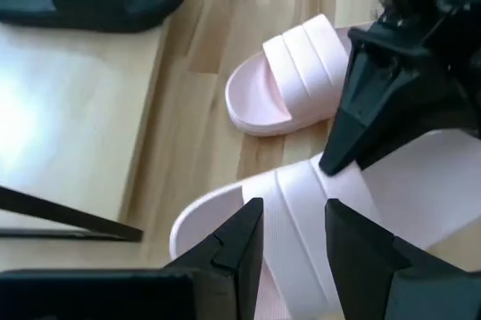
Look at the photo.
- For the gripper to line itself up with the wide strap at [304, 53], does it need to move left or right?
- Right
- In the camera image, which side of the black slide at [104, 16] is the hand on: right or left?
- Right
